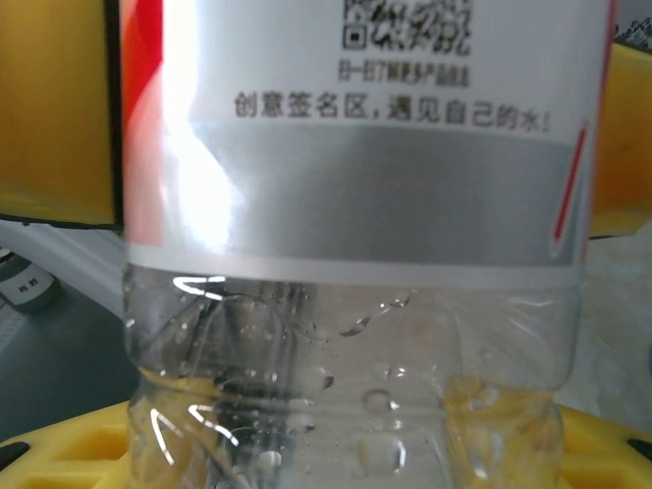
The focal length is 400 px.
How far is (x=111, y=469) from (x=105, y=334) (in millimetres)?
610

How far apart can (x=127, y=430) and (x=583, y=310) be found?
51.9 cm

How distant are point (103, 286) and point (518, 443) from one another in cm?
36.4

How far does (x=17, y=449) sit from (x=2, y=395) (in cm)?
61.9

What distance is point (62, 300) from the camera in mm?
670

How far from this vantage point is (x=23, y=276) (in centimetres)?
62.8

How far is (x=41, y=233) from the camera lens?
1.082ft

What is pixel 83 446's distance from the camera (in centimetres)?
6.7

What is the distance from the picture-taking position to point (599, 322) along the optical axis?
448 mm

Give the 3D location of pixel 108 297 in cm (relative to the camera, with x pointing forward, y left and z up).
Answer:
(35.8, 19.6, -4.4)

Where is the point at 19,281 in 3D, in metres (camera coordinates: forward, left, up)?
(0.627, 0.485, -0.052)

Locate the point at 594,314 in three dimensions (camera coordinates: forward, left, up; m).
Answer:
(0.457, -0.309, -0.075)

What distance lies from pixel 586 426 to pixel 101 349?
62.3cm

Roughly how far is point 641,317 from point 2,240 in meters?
0.642

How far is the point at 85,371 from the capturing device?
53.6cm

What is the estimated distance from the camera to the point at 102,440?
0.231 ft

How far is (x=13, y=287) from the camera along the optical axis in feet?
2.055

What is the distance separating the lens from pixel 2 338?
62.6cm
